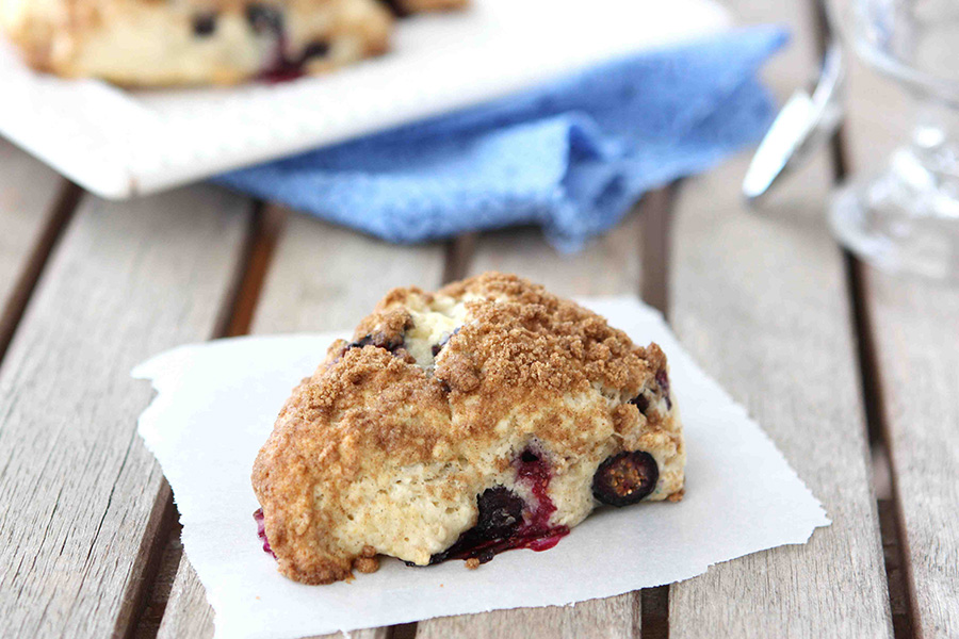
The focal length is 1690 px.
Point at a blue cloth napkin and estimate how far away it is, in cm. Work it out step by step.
Position in the image: (541, 150)
Edge pixels: (217, 180), (767, 95)
Apparent size = sqrt((767 - 217)^2 + (180 - 95)^2) = 557 px
True size ≈ 18.6 cm
Depth = focal length * true size / apparent size = 1690 * 18.6 / 557 = 56.4 cm
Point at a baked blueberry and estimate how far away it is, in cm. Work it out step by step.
Position in the image: (626, 478)
Edge pixels: (592, 493), (655, 464)
Apparent size = sqrt((655 - 592)^2 + (493 - 464)^2) = 69 px
True size ≈ 1.6 cm
Depth = focal length * true size / apparent size = 1690 * 1.6 / 69 = 39.2 cm
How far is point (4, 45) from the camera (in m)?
0.579
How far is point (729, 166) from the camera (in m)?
0.597
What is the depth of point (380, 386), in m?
0.390
